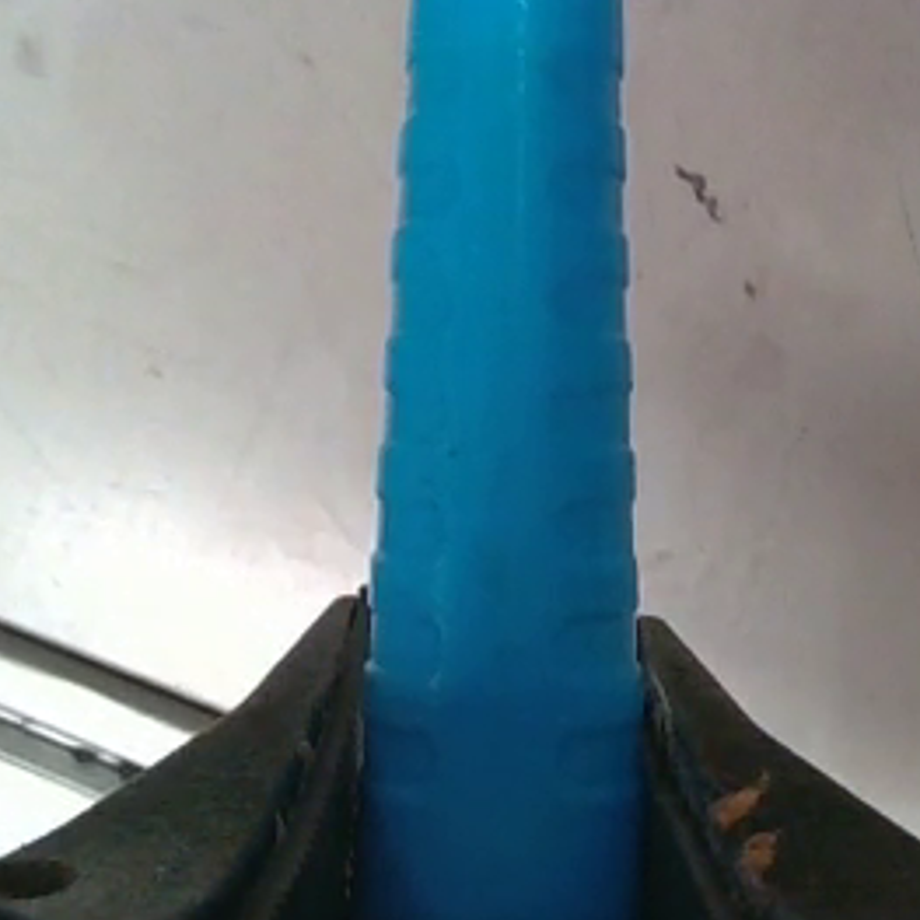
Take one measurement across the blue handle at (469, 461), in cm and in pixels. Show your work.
True size ≈ 2.0 cm
Opposite edges: (383, 461), (631, 461)
Size in pixels = 631 − 383 = 248 px
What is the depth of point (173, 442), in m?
0.249
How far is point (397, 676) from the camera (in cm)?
10.8
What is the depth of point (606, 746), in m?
0.107
